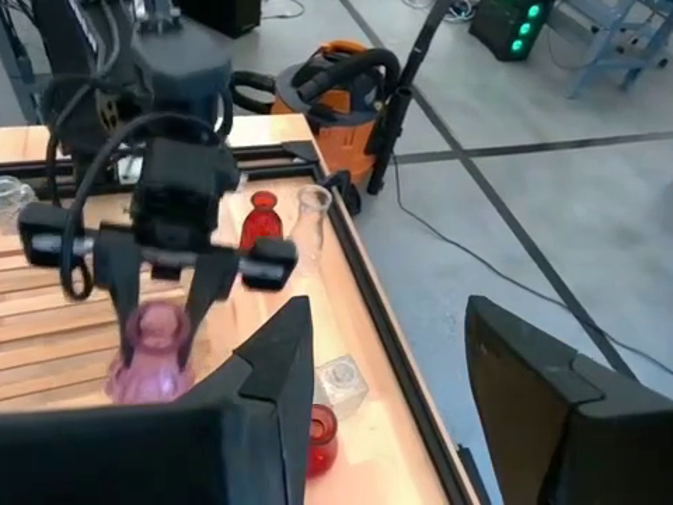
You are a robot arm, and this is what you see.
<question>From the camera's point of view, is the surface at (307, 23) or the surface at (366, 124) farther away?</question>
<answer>surface at (307, 23)</answer>
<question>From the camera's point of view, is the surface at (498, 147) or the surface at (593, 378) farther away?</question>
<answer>surface at (498, 147)</answer>
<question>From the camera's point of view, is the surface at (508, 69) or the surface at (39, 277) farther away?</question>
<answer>surface at (508, 69)</answer>
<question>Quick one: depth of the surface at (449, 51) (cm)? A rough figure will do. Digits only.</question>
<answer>311</answer>
